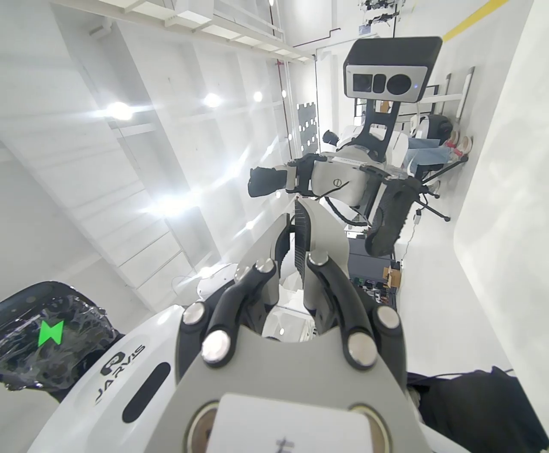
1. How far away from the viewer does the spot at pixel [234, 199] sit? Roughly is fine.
Its depth is about 4.8 m.
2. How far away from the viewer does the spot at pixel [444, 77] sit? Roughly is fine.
Its depth is about 2.5 m.
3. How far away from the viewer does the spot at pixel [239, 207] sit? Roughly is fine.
Its depth is about 4.9 m.
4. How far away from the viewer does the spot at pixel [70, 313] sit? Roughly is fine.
Its depth is about 0.4 m.
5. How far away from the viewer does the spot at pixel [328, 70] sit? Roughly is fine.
Its depth is about 5.6 m.
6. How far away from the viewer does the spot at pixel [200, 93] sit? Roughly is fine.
Its depth is about 3.9 m.
